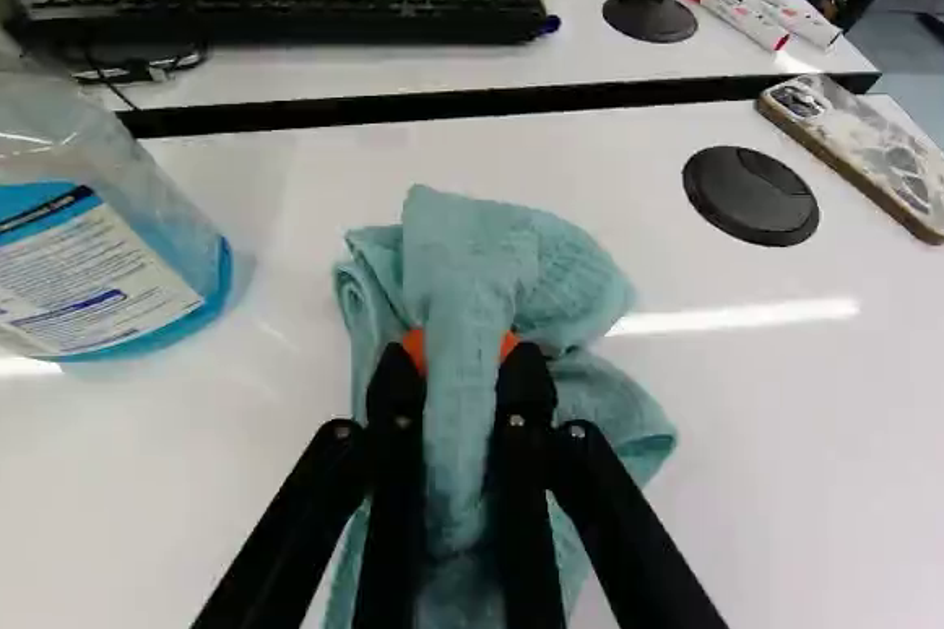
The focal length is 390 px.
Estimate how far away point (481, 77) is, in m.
0.32
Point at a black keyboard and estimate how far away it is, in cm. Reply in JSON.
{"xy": [143, 0], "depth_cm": 31.5}
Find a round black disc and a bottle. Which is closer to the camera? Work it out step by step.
Round black disc: at (653, 17), depth ≈ 37.1 cm
Bottle: at (64, 251), depth ≈ 13.7 cm
Compare the depths: 13.7 < 37.1
Closer to the camera: bottle
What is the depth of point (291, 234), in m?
0.24
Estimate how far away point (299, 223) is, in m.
0.25
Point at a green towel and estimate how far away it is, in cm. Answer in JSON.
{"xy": [468, 268], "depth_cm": 14.3}
